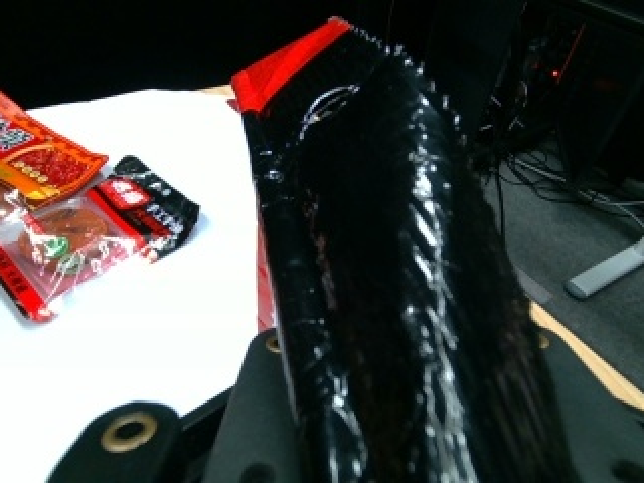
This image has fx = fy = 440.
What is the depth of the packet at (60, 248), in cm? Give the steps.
Real size ≈ 15.4 cm
Endpoints: (0, 283), (172, 186)
Size in pixels = √((172 − 0)² + (283 − 186)²) = 197 px
Depth = focal length × real size / size in pixels = 440 × 15.4 / 197 = 34.4 cm
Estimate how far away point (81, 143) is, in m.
0.465
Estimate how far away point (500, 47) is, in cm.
139.6
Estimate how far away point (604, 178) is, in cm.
182.4
